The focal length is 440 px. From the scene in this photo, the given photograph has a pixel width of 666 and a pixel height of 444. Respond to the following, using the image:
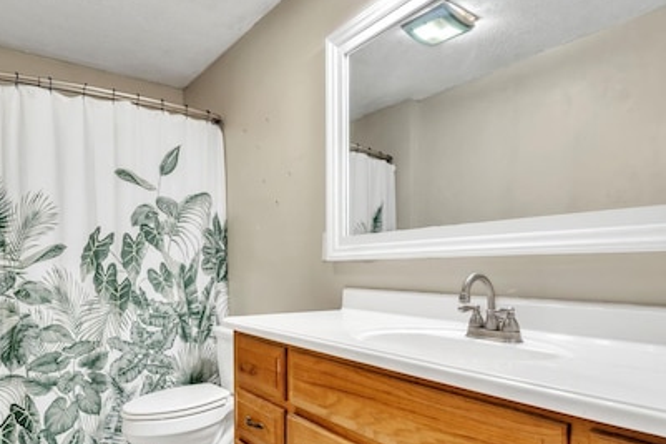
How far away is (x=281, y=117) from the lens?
209 centimetres

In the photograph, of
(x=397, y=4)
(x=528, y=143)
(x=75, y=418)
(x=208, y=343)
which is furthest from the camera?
(x=208, y=343)

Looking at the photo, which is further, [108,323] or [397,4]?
[108,323]

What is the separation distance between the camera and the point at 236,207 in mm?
2403

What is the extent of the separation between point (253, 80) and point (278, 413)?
67.3 inches

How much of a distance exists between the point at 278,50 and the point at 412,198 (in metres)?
1.11

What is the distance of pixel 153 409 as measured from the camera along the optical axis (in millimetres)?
1672

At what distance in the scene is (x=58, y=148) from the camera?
2079 mm

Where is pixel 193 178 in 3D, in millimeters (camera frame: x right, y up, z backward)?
(-740, 217, -2383)

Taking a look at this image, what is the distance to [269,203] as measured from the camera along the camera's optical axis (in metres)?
2.15

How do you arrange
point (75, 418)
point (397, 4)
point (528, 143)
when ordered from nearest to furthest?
point (528, 143)
point (397, 4)
point (75, 418)

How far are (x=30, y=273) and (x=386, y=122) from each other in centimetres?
163

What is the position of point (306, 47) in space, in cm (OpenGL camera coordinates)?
(-11, 73, -197)

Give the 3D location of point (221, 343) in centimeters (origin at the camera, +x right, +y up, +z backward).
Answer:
(-53, -58, -205)

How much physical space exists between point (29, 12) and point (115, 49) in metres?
0.42

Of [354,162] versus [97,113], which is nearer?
[354,162]

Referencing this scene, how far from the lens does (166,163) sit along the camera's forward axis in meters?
2.32

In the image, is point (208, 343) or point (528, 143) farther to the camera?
point (208, 343)

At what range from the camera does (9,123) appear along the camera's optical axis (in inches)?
77.8

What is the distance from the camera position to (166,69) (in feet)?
9.27

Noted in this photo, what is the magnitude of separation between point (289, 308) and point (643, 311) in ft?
4.53

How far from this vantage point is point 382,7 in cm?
158

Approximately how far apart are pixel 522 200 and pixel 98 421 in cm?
201
